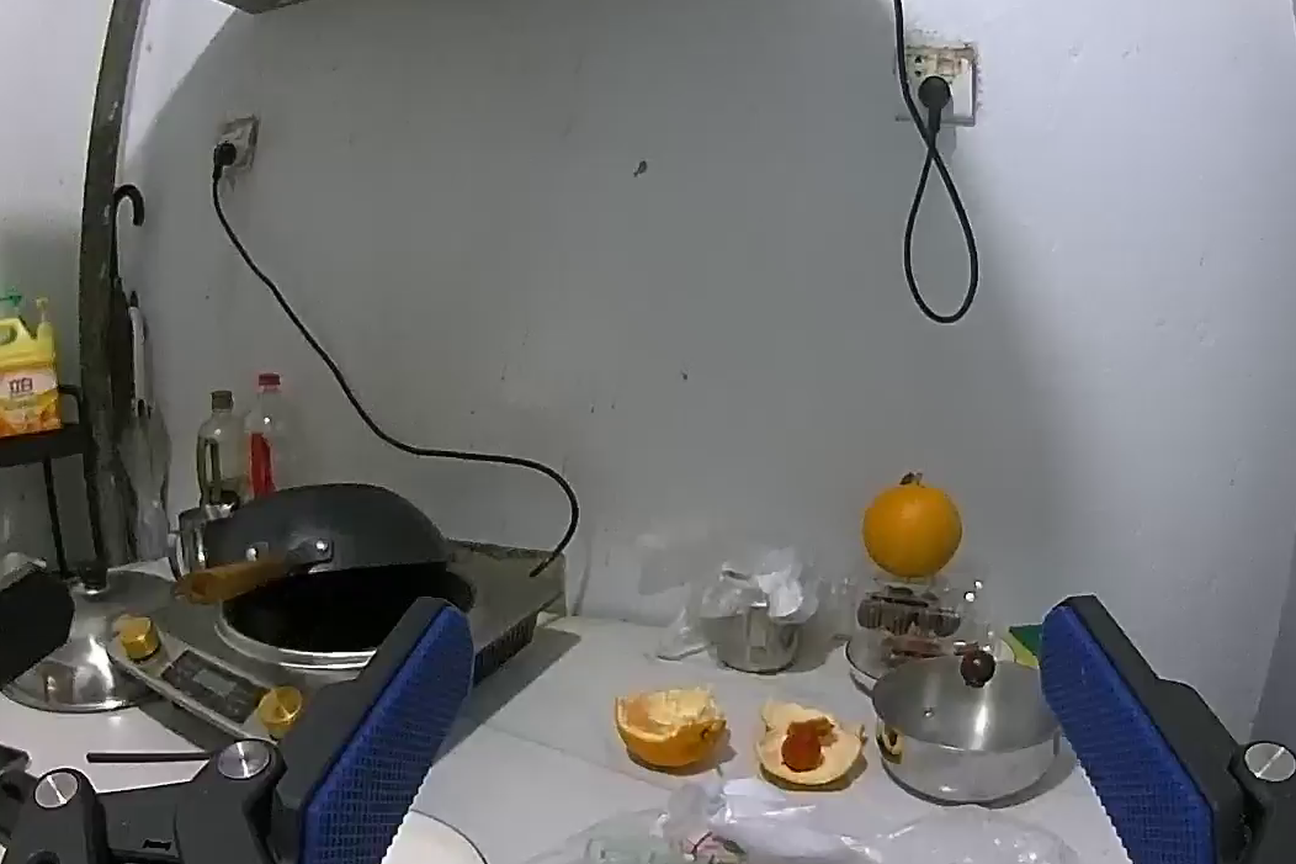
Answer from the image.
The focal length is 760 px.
Query: Is it false that the silver induction cooker at pixel (222, 673) sits left of the photo's centre?
Result: no
Query: Sliding the whole orange at pixel (913, 529) straight sideways in the image until it meets the silver induction cooker at pixel (222, 673), which direction would it travel: right or left?
Result: left
Query: From the middle of the image, which direction, left or right, should a sideways sweep go so that it meets the whole orange at pixel (913, 529) on its way to the border?
Result: right
